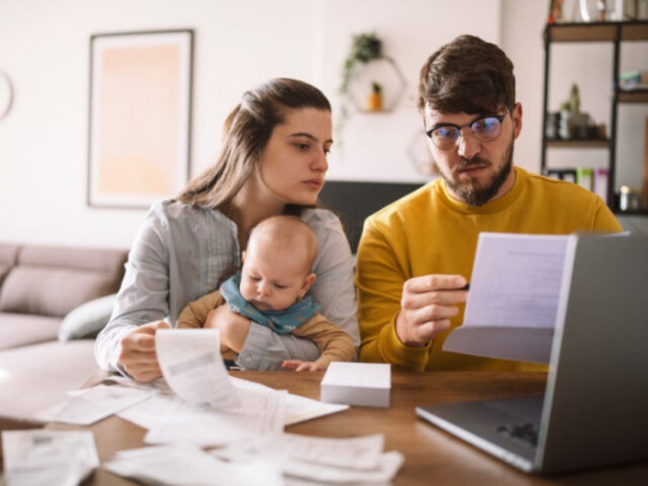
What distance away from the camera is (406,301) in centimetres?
110

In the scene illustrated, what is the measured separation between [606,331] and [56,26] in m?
4.66

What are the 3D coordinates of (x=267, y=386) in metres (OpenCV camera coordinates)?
(-0.10, 0.25, 1.05)

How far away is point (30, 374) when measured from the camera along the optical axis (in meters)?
2.59

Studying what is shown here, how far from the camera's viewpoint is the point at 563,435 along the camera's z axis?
699 millimetres

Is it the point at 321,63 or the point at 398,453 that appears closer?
the point at 398,453

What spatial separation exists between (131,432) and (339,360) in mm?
627

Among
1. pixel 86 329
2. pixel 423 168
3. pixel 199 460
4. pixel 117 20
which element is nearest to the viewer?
pixel 199 460

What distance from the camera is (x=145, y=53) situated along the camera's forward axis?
13.8 ft

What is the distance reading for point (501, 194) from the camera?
1.59m

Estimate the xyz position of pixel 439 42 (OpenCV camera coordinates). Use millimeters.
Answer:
(668, -1165, 3561)

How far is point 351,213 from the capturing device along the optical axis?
10.0 feet

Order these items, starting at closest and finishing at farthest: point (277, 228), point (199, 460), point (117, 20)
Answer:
point (199, 460)
point (277, 228)
point (117, 20)

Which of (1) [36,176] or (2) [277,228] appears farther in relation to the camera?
(1) [36,176]

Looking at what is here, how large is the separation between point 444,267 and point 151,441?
37.6 inches

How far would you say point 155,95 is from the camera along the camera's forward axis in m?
4.21

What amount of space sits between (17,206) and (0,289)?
0.90 m

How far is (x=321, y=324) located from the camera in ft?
4.76

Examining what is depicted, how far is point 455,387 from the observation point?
41.9 inches

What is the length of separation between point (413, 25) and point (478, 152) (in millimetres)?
2326

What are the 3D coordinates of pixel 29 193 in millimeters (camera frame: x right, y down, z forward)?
(-2202, -368, 4582)

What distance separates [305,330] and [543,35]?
263cm

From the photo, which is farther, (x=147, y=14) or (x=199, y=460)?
(x=147, y=14)
